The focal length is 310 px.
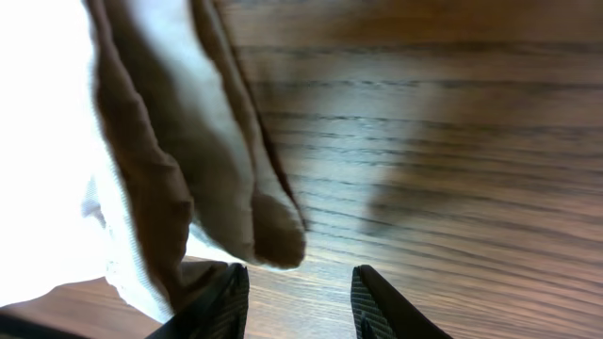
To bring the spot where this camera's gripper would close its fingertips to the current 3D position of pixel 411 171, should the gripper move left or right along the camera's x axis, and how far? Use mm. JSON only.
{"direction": "right", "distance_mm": 29}

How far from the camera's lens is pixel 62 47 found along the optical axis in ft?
0.231

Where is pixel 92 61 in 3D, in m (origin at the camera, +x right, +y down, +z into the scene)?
(-0.047, -0.024, 0.068)

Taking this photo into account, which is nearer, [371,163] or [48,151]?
[371,163]

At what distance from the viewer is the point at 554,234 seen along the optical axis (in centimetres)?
8.1

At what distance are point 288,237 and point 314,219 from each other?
0.014m

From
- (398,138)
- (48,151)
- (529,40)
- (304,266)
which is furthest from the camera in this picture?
(304,266)

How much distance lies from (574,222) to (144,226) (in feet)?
0.363

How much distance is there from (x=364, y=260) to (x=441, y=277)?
27mm

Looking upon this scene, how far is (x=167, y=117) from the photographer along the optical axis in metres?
0.082

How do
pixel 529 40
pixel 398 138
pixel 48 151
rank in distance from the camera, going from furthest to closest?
pixel 48 151 → pixel 398 138 → pixel 529 40

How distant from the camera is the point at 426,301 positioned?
122 millimetres

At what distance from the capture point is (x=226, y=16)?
0.061m

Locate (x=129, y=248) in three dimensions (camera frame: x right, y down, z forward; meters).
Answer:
(-0.044, 0.021, 0.079)

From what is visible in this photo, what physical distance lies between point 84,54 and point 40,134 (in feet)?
0.149

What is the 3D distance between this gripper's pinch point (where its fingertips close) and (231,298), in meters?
0.025

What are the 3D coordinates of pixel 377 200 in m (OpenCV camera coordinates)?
(0.023, 0.009, 0.088)

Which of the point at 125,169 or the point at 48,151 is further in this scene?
the point at 48,151

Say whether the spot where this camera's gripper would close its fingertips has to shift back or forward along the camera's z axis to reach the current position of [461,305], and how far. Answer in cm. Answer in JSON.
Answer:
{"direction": "forward", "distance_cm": 2.2}

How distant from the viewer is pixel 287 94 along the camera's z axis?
0.231 feet

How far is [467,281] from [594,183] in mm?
53

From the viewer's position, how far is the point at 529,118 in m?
0.061

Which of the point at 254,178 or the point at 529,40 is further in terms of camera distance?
the point at 254,178

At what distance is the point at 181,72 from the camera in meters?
0.071

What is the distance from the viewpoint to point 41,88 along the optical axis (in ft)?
0.269

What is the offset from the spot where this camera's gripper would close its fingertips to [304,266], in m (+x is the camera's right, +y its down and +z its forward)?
(0.003, 0.006, 0.030)

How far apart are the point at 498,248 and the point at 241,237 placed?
79 millimetres
